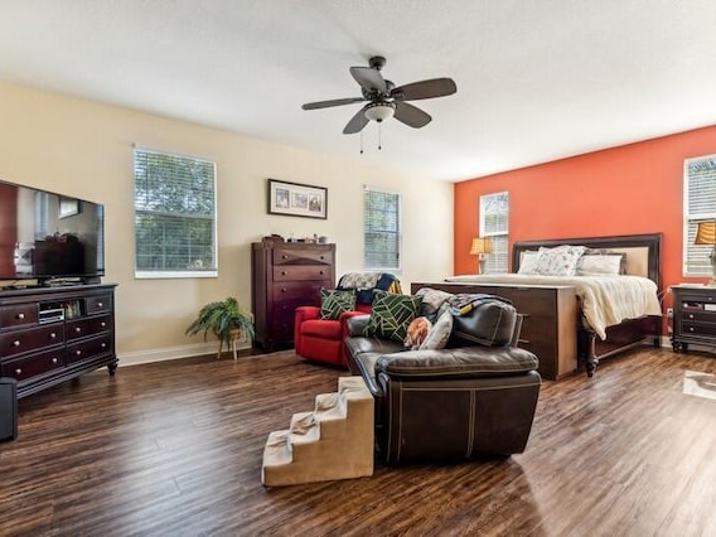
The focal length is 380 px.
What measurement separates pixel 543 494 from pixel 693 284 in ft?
13.9

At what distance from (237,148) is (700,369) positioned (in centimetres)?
555

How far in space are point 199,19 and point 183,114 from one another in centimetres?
180

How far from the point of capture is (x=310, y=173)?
5452 mm

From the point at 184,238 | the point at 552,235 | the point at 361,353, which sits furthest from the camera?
the point at 552,235

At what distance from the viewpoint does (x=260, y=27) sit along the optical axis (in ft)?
8.52

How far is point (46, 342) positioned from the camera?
2.94 metres

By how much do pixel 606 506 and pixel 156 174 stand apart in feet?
15.4

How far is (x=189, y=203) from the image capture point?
4.48 metres

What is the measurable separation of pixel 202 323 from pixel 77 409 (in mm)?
1550

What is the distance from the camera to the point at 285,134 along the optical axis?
4746 mm

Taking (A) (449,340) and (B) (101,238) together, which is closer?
(A) (449,340)

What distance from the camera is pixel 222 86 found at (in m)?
3.45

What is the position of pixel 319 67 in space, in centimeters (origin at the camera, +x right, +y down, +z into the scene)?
(-31, -163, 311)

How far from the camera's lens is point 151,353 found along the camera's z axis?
164 inches

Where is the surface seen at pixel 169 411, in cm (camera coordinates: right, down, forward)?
(-135, 103, 276)

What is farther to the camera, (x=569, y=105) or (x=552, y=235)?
(x=552, y=235)

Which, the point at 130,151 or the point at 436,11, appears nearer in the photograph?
the point at 436,11

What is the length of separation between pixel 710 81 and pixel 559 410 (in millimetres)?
3167

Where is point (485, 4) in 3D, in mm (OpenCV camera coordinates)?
(790, -1630, 2365)

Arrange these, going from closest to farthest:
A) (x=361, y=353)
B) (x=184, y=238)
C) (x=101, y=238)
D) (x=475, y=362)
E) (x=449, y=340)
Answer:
(x=475, y=362) → (x=449, y=340) → (x=361, y=353) → (x=101, y=238) → (x=184, y=238)

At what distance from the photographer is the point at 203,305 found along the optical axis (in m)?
4.52

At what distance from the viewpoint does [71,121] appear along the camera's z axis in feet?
12.1
